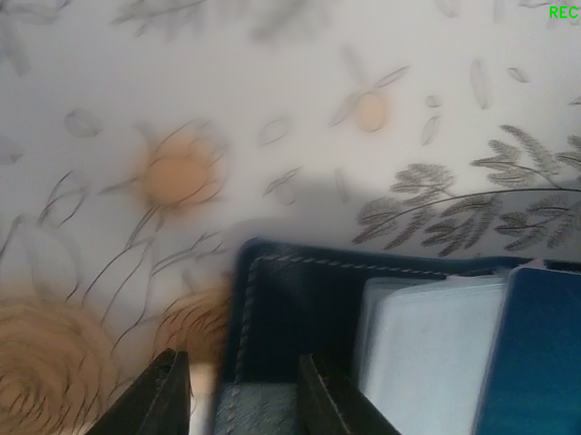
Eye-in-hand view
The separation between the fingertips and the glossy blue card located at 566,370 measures 9 cm.
